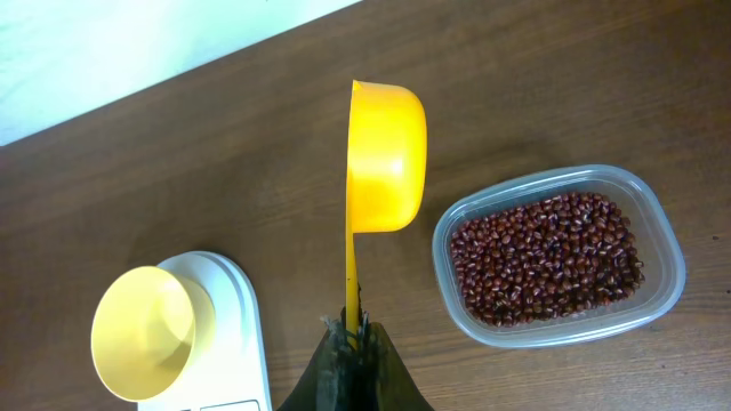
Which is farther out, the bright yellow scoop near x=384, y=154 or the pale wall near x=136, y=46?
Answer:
The pale wall
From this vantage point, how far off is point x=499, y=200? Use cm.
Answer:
29.5 centimeters
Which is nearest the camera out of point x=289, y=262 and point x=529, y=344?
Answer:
Point x=529, y=344
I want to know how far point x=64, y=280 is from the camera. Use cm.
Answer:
49.3 centimeters
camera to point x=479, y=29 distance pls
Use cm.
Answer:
40.3 centimeters
